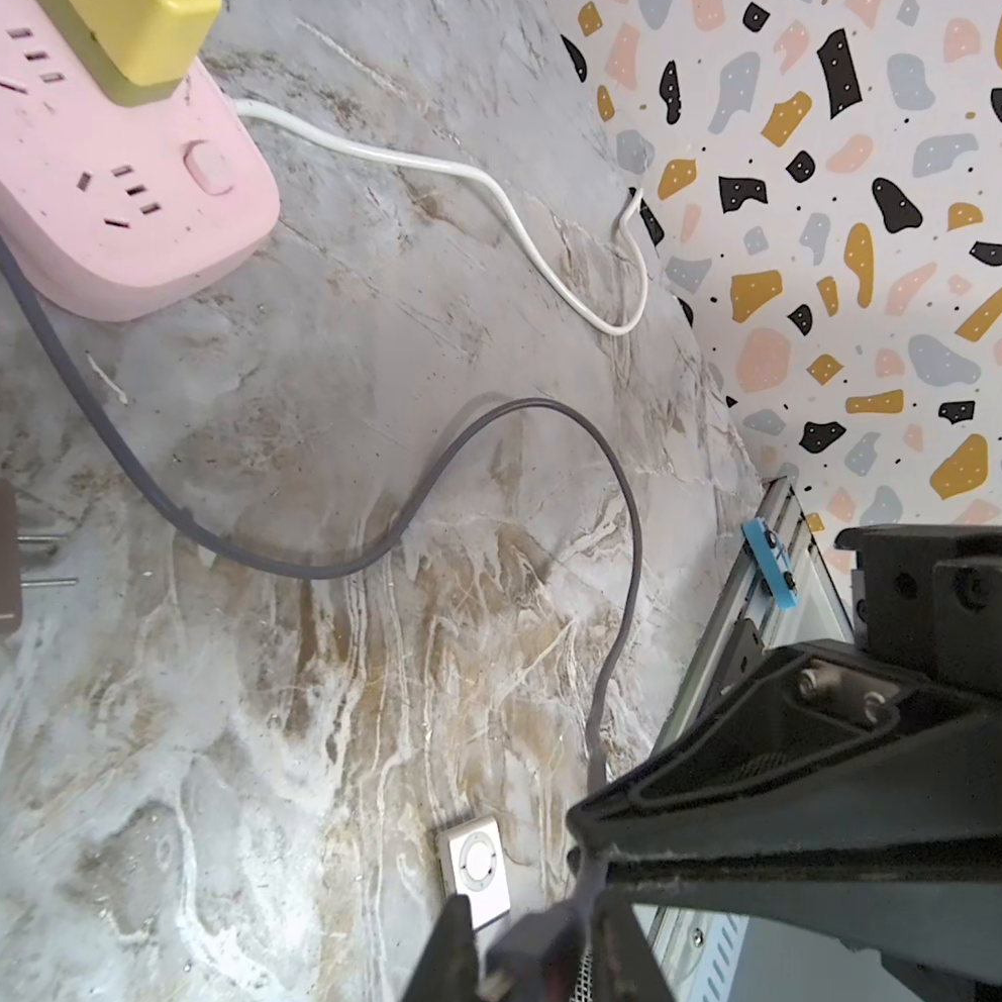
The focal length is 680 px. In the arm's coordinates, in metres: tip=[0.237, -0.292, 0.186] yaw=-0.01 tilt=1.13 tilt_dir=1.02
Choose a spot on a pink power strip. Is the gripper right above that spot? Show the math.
Pink power strip: pixel (130, 200)
Where the gripper would land: (106, 895)
Offset right in the picture ≈ -0.050 m (measured in the arm's xy plane; from this camera angle, the point appears right of the landing spot)
Offset up in the picture ≈ 0.196 m
Picture right, in the arm's axes = (cos(yaw), sin(yaw)) = (cos(-0.01), sin(-0.01)) = (1.000, -0.010)
Picture up, in the arm's axes = (-sin(yaw), cos(yaw)) = (0.010, 1.000)
Move = offset right · picture right + offset up · picture up = -0.050 · (1.000, -0.010) + 0.196 · (0.010, 1.000) = (-0.048, 0.197) m
Goal = tip + move = (0.237, -0.292) + (-0.048, 0.197) = (0.189, -0.095) m
Length of the move = √((-0.048)² + 0.197²) = 0.203 m
Lined up (within 0.02 m)? 0.203 ≥ 0.02, so no
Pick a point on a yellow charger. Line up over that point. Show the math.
Yellow charger: pixel (130, 6)
Where the gripper would land: (106, 895)
Offset right in the picture ≈ -0.068 m (measured in the arm's xy plane; from this camera angle, the point appears right of the landing spot)
Offset up in the picture ≈ 0.227 m
Picture right, in the arm's axes = (cos(yaw), sin(yaw)) = (cos(-0.01), sin(-0.01)) = (1.000, -0.010)
Picture up, in the arm's axes = (-sin(yaw), cos(yaw)) = (0.010, 1.000)
Move = offset right · picture right + offset up · picture up = -0.068 · (1.000, -0.010) + 0.227 · (0.010, 1.000) = (-0.066, 0.228) m
Goal = tip + move = (0.237, -0.292) + (-0.066, 0.228) = (0.171, -0.064) m
Length of the move = √((-0.066)² + 0.228²) = 0.237 m
Already lined up (within 0.02 m)? 0.237 ≥ 0.02, so no
